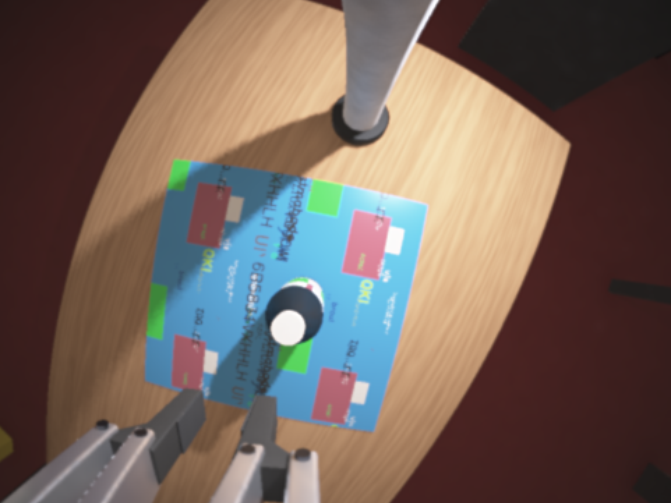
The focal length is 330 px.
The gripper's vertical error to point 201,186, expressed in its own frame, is 0.163 m up.
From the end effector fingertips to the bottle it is 0.212 m.
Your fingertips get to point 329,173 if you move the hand 0.047 m to the right, 0.176 m up and 0.385 m forward.
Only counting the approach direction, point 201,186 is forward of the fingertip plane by 0.383 m.
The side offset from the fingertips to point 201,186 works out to 0.157 m to the left.
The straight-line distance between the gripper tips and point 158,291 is 0.449 m.
